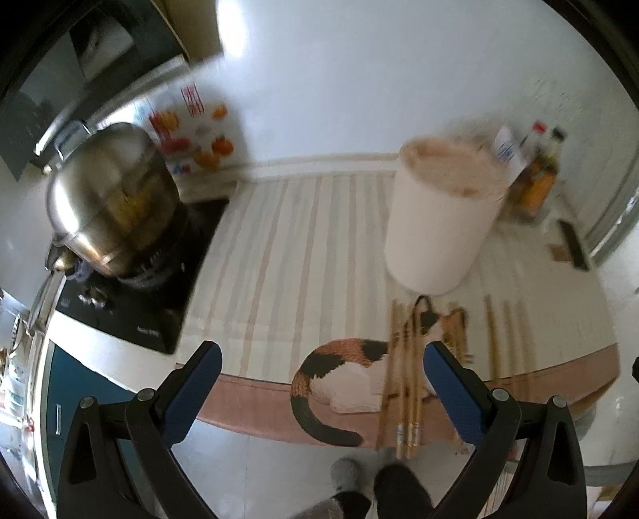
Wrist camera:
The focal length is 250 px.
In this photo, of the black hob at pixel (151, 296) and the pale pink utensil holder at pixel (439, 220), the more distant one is the black hob.
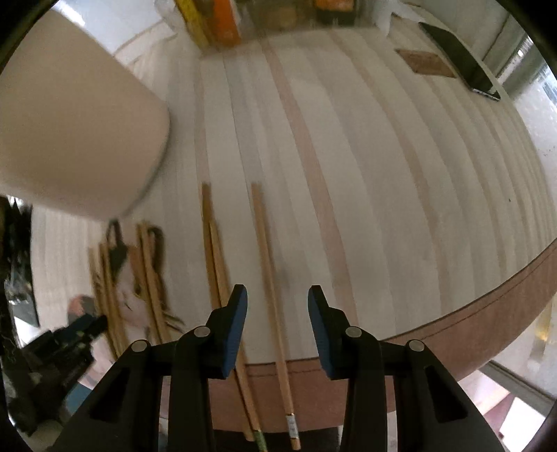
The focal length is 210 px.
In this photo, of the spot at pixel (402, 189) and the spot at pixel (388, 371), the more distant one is the spot at pixel (402, 189).
